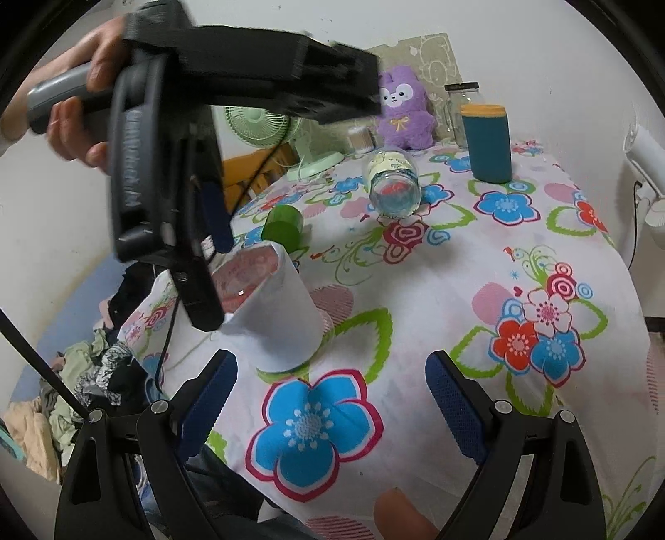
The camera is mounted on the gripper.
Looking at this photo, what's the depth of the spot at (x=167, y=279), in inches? 17.9
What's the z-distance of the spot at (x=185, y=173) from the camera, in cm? 8.4
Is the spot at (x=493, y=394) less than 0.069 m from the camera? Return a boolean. False
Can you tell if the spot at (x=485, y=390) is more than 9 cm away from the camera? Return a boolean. True
